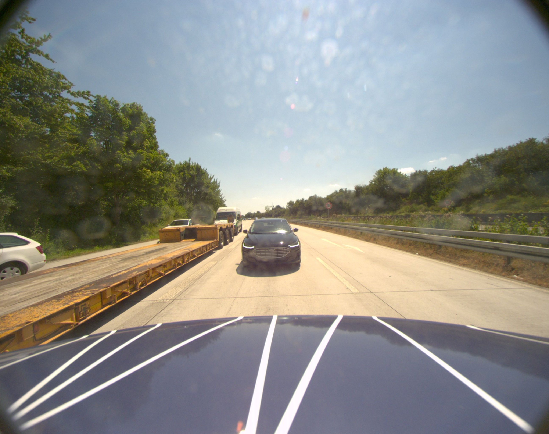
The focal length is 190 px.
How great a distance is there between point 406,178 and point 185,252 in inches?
1547

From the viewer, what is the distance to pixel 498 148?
2064 centimetres

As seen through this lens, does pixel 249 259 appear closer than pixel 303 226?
Yes

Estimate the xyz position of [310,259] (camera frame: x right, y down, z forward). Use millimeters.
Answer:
(1342, 1519, 7329)

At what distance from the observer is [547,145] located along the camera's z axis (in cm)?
1791

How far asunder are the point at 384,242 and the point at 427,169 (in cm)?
2807

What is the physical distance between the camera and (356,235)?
526 inches

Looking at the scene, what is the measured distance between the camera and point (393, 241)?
998 centimetres

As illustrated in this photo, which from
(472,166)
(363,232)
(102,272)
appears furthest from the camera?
(472,166)

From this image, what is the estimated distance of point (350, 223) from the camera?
655 inches

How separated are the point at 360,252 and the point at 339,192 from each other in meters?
54.8

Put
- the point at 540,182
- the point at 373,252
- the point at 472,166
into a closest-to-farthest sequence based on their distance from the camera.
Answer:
the point at 373,252, the point at 540,182, the point at 472,166

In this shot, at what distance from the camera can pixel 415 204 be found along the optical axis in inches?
1144

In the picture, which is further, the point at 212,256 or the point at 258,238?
the point at 212,256

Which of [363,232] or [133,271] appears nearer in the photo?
[133,271]

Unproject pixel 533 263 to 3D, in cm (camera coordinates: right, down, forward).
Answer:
(562, 95, 420)

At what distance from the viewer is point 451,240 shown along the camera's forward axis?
7.07 metres

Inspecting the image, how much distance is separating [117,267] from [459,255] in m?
10.2

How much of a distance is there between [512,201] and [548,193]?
76.3 inches

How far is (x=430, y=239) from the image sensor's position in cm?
689

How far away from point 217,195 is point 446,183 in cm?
3859

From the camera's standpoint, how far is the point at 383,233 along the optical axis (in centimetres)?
982

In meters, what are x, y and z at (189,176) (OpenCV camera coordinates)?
(-15.61, -7.63, 34.79)
